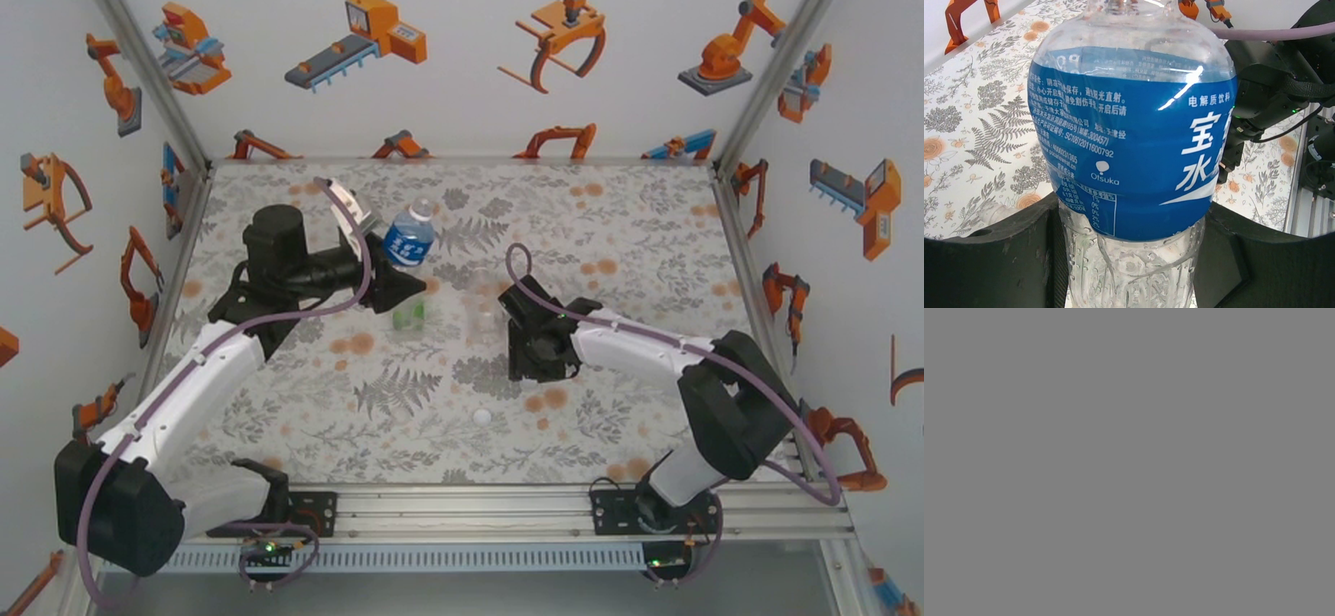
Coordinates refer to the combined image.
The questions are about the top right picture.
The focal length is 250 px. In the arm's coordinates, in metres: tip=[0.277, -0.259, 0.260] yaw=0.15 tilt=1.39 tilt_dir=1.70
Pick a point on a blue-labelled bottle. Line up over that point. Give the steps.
Blue-labelled bottle: pixel (1129, 128)
Where the gripper would land: (1129, 186)
Offset right in the image ≈ -0.009 m
Offset up in the image ≈ -0.025 m, ignoring height (the point only appears above the landing spot because of the viewpoint)
Image right, in the arm's axes = (cos(yaw), sin(yaw)) = (cos(0.15), sin(0.15)) = (0.989, 0.149)
Image up, in the arm's axes = (-sin(yaw), cos(yaw)) = (-0.149, 0.989)
Move = offset right · image right + offset up · image up = -0.009 · (0.989, 0.149) + (-0.025) · (-0.149, 0.989) = (-0.005, -0.026) m
Target = tip + move = (0.277, -0.259) + (-0.005, -0.026) = (0.272, -0.285) m
Length of the move = √((-0.005)² + (-0.026)²) = 0.026 m
Lined up before moving (within 0.02 m)? 0.026 ≥ 0.02, so no
